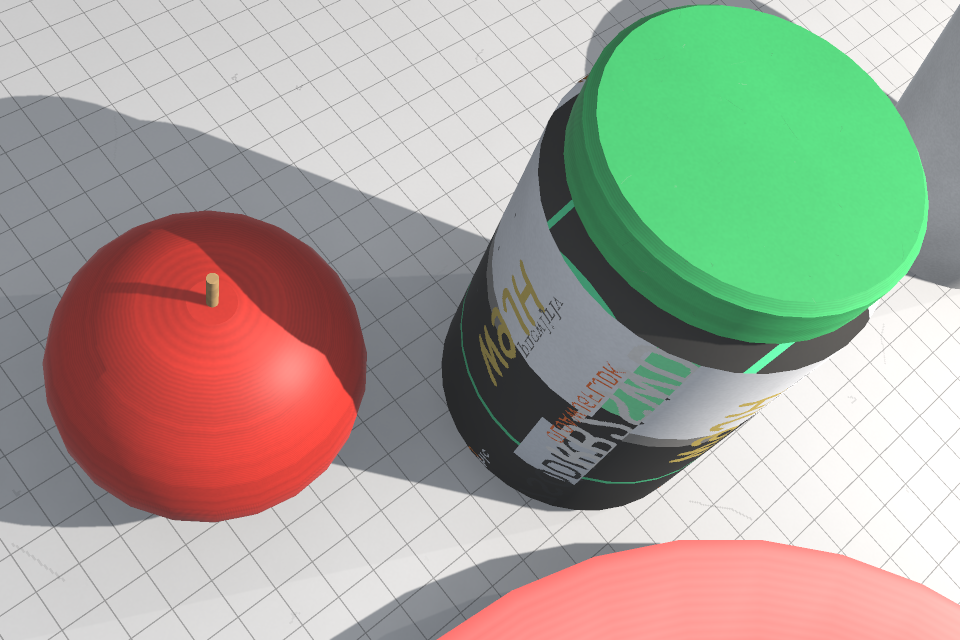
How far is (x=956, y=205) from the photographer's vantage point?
1.015 feet

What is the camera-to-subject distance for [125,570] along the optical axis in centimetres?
24.7

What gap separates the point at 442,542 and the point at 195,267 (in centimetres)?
10.0

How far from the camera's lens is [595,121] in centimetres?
18.5

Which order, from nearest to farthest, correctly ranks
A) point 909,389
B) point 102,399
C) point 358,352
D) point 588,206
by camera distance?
point 588,206 → point 102,399 → point 358,352 → point 909,389

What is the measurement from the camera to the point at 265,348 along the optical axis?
0.692ft

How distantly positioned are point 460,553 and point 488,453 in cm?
2.7

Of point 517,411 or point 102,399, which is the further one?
point 517,411

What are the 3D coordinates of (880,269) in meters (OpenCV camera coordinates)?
(0.071, -0.009, 0.185)

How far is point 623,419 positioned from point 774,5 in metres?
0.231

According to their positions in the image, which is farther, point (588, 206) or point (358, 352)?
point (358, 352)

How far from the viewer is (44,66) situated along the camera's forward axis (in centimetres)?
30.2

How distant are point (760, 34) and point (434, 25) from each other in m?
0.161

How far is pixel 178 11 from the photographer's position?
12.65 inches

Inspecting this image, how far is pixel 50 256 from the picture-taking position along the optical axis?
0.277m

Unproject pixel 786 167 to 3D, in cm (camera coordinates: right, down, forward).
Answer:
(5.6, -2.8, 19.0)

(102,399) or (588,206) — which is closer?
(588,206)

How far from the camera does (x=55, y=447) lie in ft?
0.838

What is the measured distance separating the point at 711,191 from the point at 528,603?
0.113 metres

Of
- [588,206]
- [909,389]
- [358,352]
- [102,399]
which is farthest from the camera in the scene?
[909,389]

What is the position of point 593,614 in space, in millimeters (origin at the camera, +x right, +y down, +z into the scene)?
(27, 71, 251)

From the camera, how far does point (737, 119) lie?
193 mm
